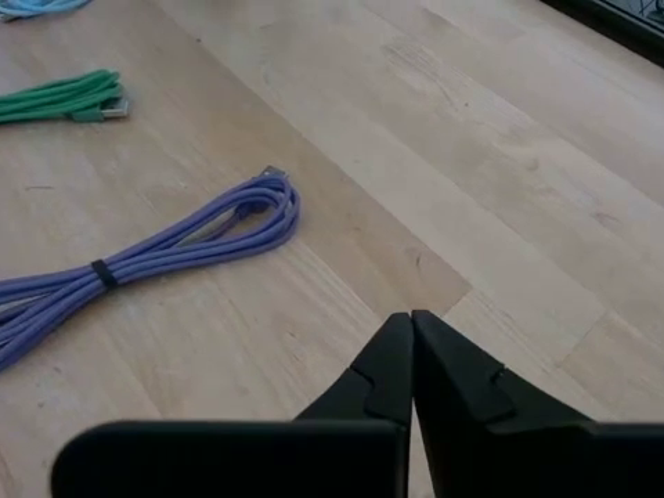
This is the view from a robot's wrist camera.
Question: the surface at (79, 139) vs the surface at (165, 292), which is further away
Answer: surface at (79, 139)

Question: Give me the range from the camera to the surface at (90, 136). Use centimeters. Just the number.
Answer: 26

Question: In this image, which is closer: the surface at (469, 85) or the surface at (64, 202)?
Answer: surface at (64, 202)

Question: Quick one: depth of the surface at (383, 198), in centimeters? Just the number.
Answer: 25

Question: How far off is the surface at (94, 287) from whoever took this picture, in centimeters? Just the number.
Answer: 19

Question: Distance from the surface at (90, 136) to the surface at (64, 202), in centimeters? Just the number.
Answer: 5

